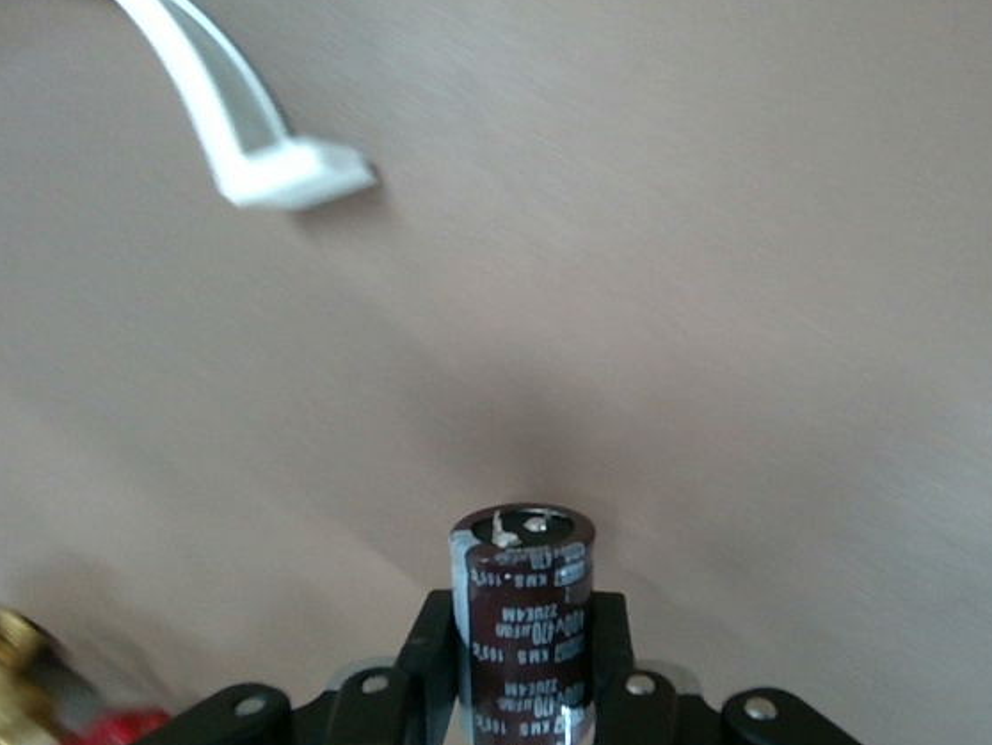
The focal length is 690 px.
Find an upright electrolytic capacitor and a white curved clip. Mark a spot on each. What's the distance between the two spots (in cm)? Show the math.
Upright electrolytic capacitor: at (525, 584), depth ≈ 13.1 cm
White curved clip: at (226, 114), depth ≈ 15.0 cm
Difference across the image ≈ 11.8 cm
Depth difference = 15.0 - 13.1 = 1.9 cm
Straight-line distance = √(difference across the image² + depth difference²) = √(11.8² + 1.9²) = 12.0 cm
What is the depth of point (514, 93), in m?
0.168
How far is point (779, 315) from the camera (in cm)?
17.1
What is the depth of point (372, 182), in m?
0.173
